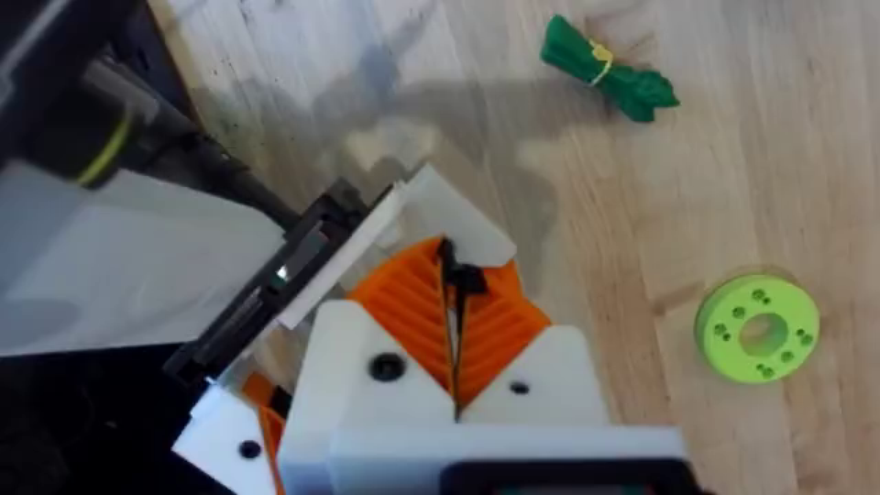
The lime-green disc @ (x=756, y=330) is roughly 4 inches across.
